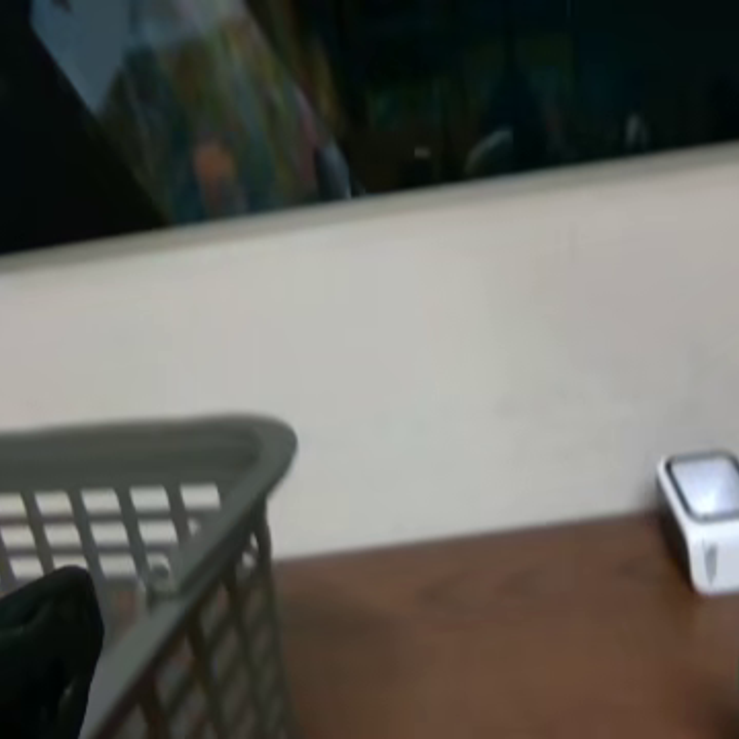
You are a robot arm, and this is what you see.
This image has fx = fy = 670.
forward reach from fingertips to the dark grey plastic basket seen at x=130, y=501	0.263 m.
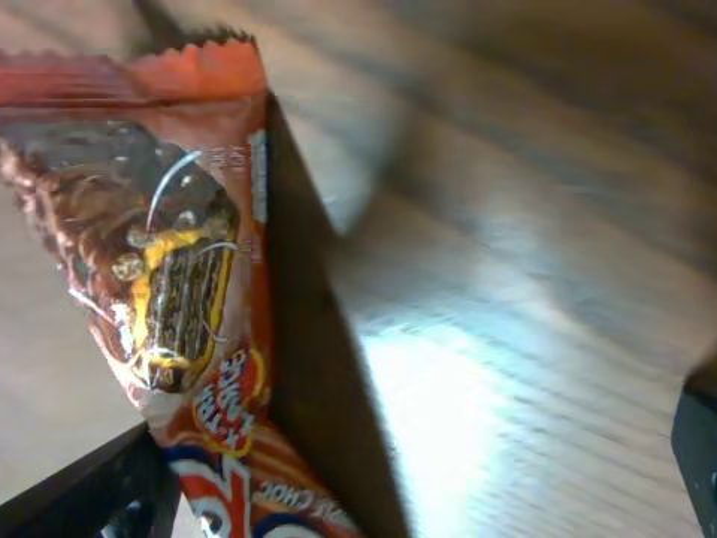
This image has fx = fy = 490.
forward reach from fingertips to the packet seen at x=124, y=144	0.008 m.
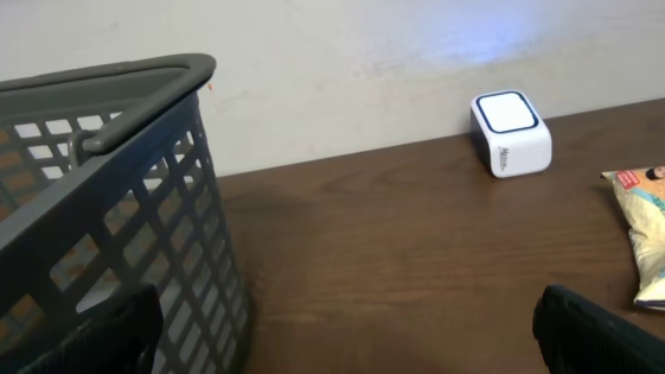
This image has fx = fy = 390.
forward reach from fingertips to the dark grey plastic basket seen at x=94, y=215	0.080 m.
